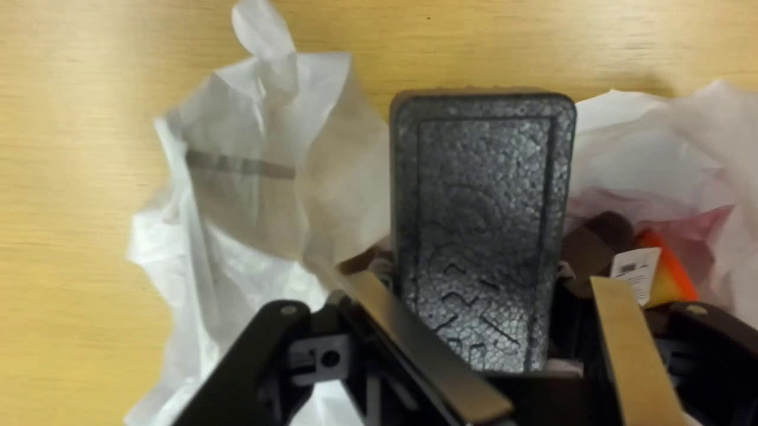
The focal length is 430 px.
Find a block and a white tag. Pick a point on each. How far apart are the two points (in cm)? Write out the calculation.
Block: at (483, 207), depth: about 12.9 cm
White tag: at (638, 268), depth: about 27.0 cm
Difference across the image: about 13.4 cm
Depth difference = 27.0 - 12.9 = 14.1 cm
Straight-line distance = sqrt(difference across the image^2 + depth difference^2) = sqrt(13.4^2 + 14.1^2) = 19.5 cm
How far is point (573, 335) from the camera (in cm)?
12.9
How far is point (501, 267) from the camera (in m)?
0.132
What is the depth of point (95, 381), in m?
0.399
